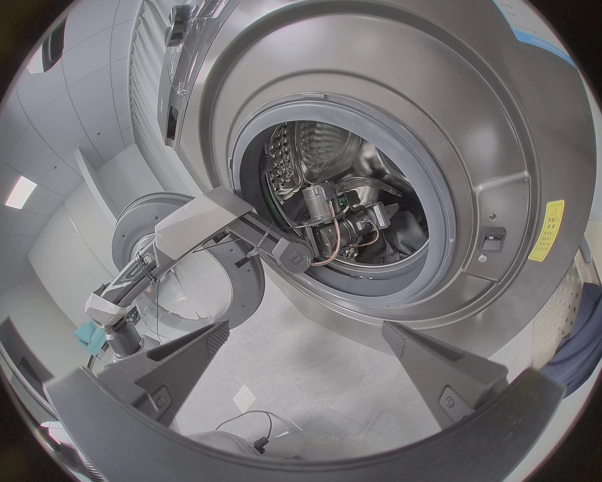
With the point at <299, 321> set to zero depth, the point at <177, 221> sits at -46 cm.
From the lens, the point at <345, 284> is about 31 cm away.
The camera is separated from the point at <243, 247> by 34 cm.
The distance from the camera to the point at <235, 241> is 33 cm.
